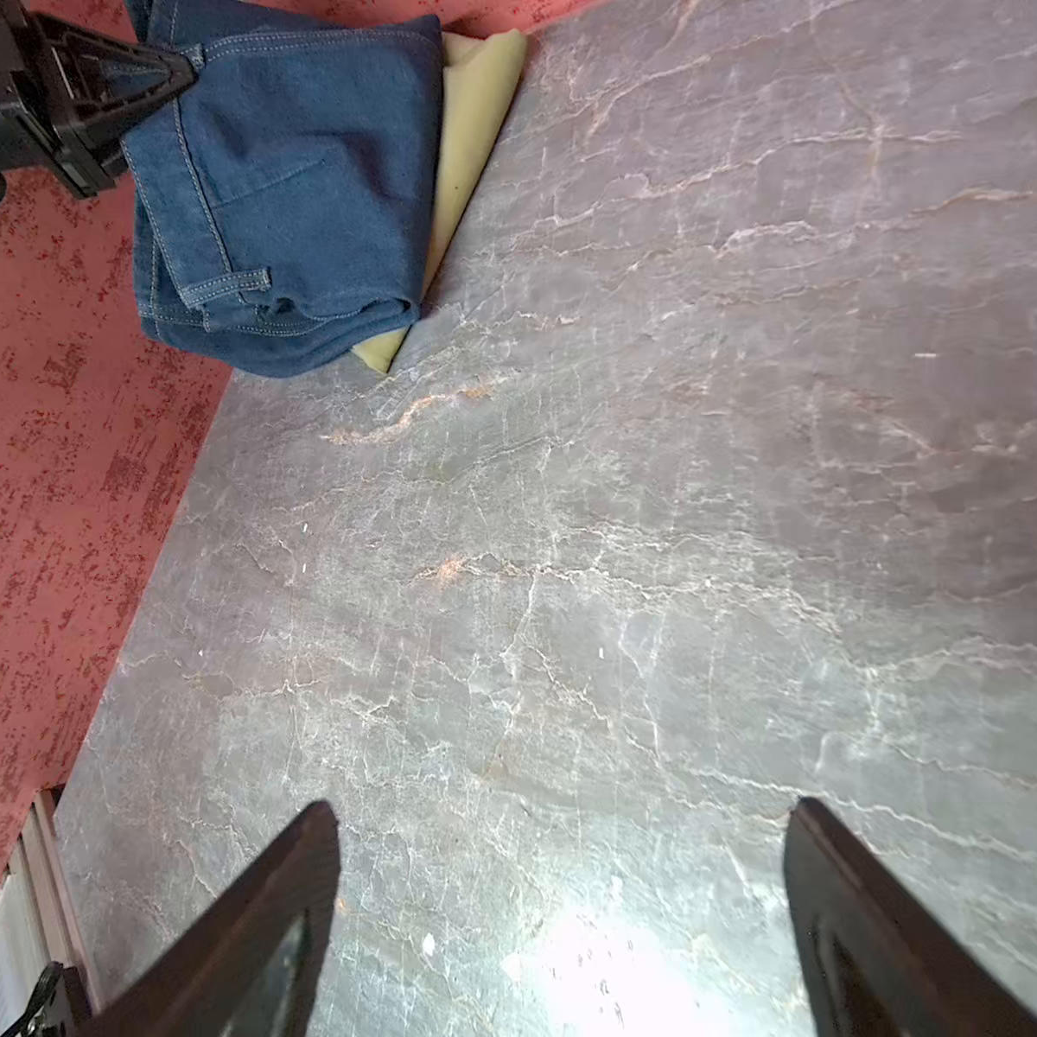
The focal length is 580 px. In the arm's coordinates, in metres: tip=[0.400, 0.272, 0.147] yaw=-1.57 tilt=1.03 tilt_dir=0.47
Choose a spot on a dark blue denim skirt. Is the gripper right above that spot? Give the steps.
Dark blue denim skirt: pixel (289, 178)
Where the gripper would land: (794, 809)
Error right in the picture ~ -0.247 m
Error up in the picture ~ 0.348 m
Picture right, in the arm's axes = (cos(yaw), sin(yaw)) = (cos(-1.57), sin(-1.57)) = (0.001, -1.000)
Picture up, in the arm's axes = (-sin(yaw), cos(yaw)) = (1.000, 0.001)
Move = error right * picture right + error up * picture up = -0.247 * (0.001, -1.000) + 0.348 * (1.000, 0.001) = (0.348, 0.247) m
New position = tip + move = (0.400, 0.272) + (0.348, 0.247) = (0.748, 0.519) m
Length of the move = sqrt(0.348**2 + 0.247**2) = 0.427 m
Lined up (within 0.02 m)? 0.427 >= 0.02, so no
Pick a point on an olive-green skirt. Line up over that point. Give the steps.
Olive-green skirt: pixel (475, 134)
Where the gripper would land: (794, 809)
Error right in the picture ~ -0.143 m
Error up in the picture ~ 0.379 m
Picture right, in the arm's axes = (cos(yaw), sin(yaw)) = (cos(-1.57), sin(-1.57)) = (0.001, -1.000)
Picture up, in the arm's axes = (-sin(yaw), cos(yaw)) = (1.000, 0.001)
Move = error right * picture right + error up * picture up = -0.143 * (0.001, -1.000) + 0.379 * (1.000, 0.001) = (0.379, 0.143) m
New position = tip + move = (0.400, 0.272) + (0.379, 0.143) = (0.779, 0.415) m
Length of the move = sqrt(0.379**2 + 0.143**2) = 0.405 m
Lined up before the move (within 0.02 m)? 0.405 >= 0.02, so no
